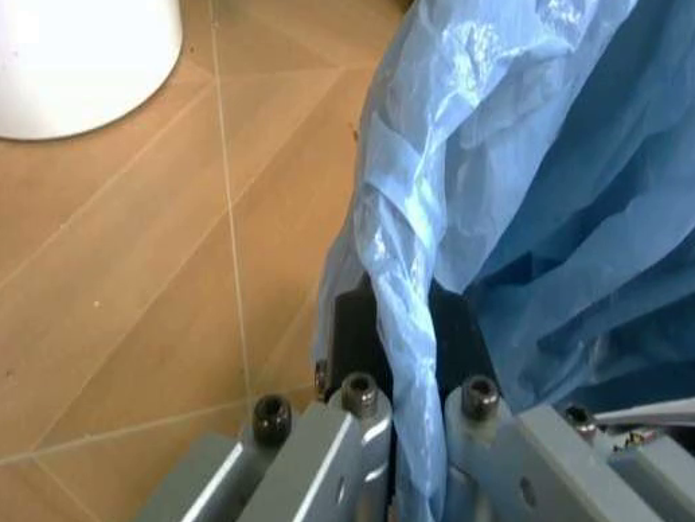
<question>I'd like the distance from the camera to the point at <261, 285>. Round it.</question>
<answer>0.52 meters</answer>
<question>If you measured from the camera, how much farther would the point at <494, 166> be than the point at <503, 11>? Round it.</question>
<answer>0.03 meters</answer>
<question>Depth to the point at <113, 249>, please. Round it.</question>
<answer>0.52 meters</answer>
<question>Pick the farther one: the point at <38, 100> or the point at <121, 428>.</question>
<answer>The point at <38, 100></answer>
